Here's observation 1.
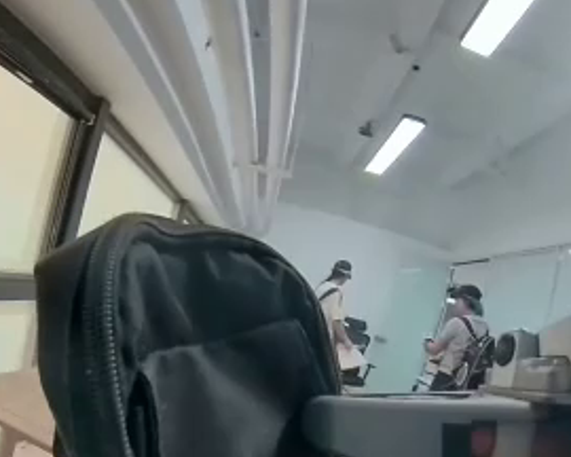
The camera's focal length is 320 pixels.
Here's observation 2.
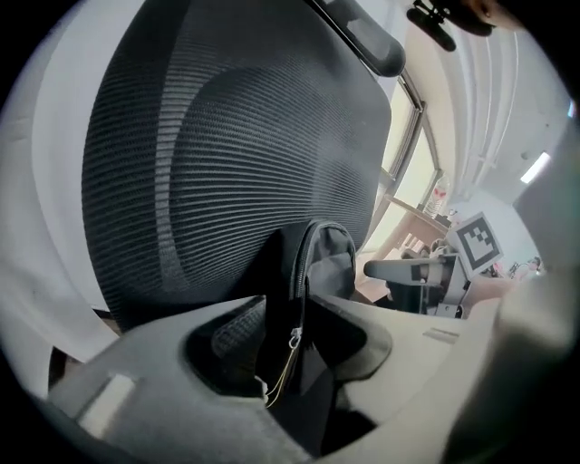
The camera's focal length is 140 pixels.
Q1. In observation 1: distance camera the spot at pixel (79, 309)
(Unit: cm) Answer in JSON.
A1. {"answer_cm": 6.8}

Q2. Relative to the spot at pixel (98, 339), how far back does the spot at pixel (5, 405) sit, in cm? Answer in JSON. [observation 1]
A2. {"answer_cm": 32.5}

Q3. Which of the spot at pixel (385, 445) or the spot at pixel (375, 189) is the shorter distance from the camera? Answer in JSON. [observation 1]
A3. {"answer": "spot at pixel (385, 445)"}

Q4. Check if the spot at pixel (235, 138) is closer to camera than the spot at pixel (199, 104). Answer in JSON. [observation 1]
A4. {"answer": false}

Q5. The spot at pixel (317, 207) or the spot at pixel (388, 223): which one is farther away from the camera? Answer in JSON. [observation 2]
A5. {"answer": "spot at pixel (388, 223)"}

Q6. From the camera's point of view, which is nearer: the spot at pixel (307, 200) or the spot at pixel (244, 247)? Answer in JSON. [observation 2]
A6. {"answer": "spot at pixel (244, 247)"}

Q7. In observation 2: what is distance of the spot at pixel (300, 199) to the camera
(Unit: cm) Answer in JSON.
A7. {"answer_cm": 14.3}

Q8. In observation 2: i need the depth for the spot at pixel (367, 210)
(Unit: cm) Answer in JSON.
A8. {"answer_cm": 28.3}

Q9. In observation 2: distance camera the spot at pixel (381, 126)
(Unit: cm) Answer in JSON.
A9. {"answer_cm": 24.2}

